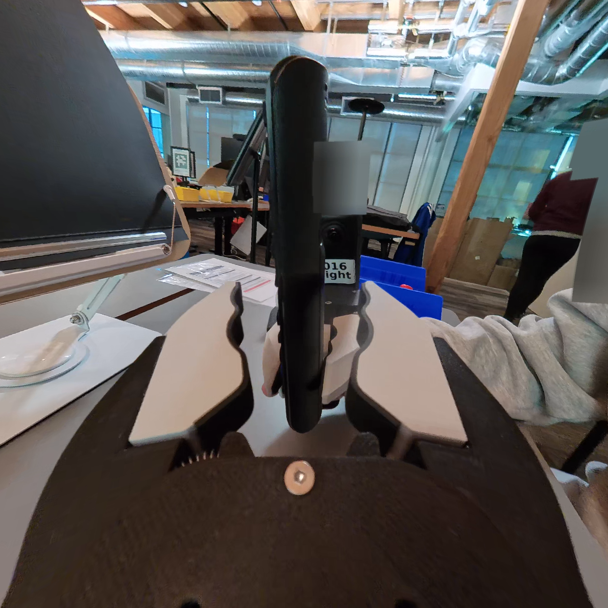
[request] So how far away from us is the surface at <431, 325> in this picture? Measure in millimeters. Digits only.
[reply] 342
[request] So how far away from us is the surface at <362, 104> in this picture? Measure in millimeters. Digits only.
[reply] 2776
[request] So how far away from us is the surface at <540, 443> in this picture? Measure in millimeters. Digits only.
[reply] 1275
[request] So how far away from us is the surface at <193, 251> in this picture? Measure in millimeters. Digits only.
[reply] 3401
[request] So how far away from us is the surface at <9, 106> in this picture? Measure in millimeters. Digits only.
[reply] 202
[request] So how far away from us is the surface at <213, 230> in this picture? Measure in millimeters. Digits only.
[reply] 4977
